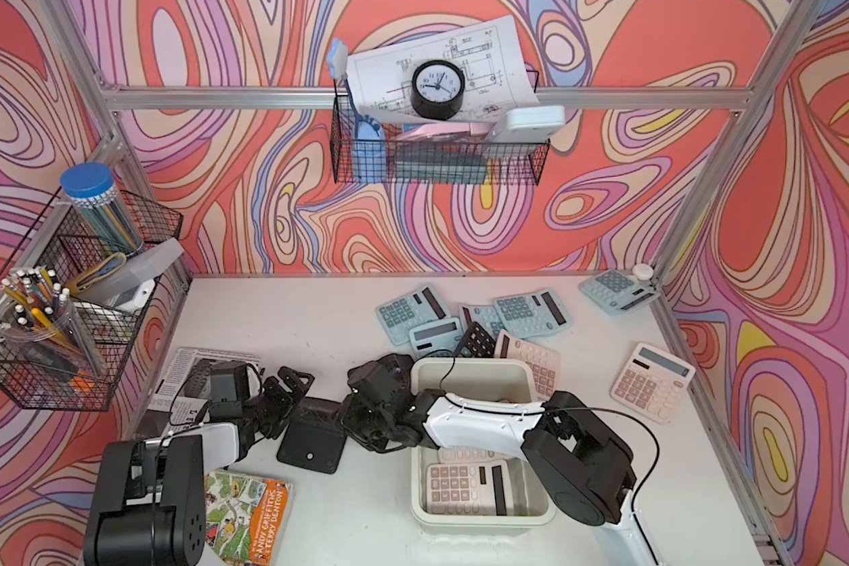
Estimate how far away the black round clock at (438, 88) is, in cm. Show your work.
Endpoints: (411, 88), (465, 88)
True size: about 8.6 cm
Apparent size = 465 - 411 = 54 px
Focal length: about 500 px
Distance from the camera = focal length * true size / apparent size = 500 * 8.6 / 54 = 79.6 cm
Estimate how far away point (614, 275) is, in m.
1.215
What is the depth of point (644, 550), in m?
0.600
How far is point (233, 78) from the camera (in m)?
0.903
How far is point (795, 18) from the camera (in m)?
0.804
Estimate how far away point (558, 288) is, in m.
1.194
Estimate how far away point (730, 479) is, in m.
0.925
